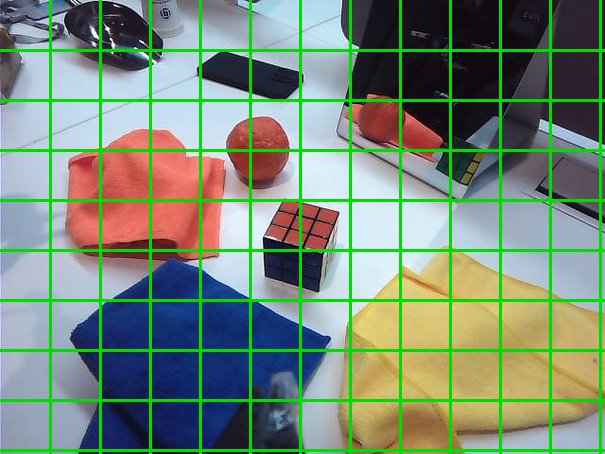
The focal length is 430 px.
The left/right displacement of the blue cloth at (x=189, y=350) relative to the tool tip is 9 cm to the left.
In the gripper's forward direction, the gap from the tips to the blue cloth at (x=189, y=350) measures 17 cm.
